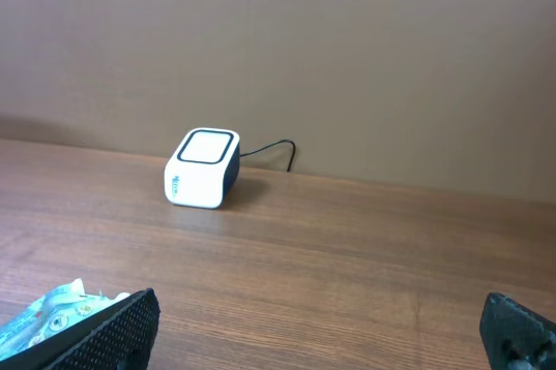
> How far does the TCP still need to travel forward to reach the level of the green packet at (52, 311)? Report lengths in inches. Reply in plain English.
5.1 inches along the approach axis.
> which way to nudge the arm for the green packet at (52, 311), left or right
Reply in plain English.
That's left.
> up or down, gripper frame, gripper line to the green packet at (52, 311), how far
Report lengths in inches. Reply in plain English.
5.3 inches down relative to the gripper axis.
